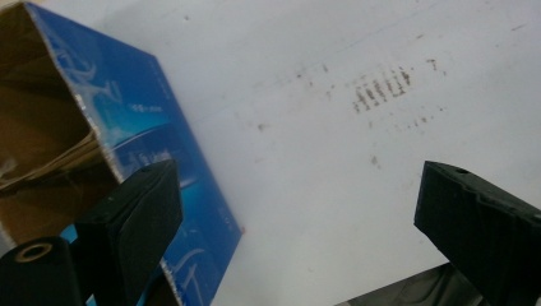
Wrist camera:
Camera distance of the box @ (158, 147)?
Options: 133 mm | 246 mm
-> 246 mm
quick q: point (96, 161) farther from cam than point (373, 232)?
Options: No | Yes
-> No
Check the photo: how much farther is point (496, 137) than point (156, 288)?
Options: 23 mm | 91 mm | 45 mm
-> 45 mm
